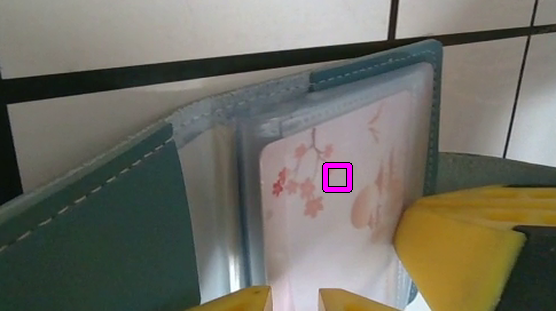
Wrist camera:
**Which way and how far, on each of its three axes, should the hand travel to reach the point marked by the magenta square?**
Right: 1.0 cm / up: 1.5 cm / forward: 2.9 cm.

